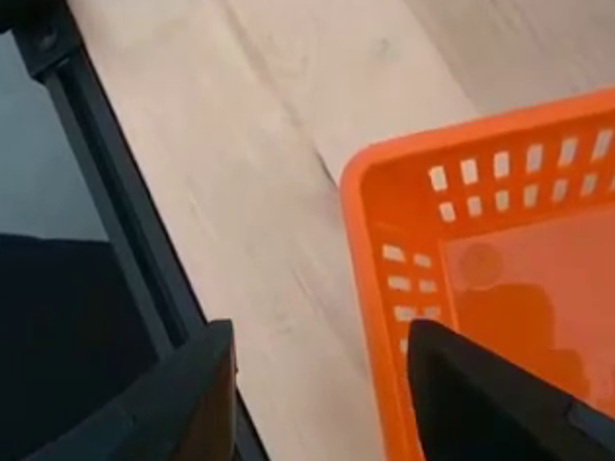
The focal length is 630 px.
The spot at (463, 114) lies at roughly 191 mm from the camera.
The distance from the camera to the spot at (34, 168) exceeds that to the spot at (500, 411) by 1028 mm.
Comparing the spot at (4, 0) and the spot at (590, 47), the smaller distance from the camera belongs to the spot at (590, 47).
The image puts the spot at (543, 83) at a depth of 186 mm.
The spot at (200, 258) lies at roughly 208 mm from the camera.
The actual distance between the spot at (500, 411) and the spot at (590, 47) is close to 142 mm.
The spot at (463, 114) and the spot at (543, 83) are 23 mm apart.
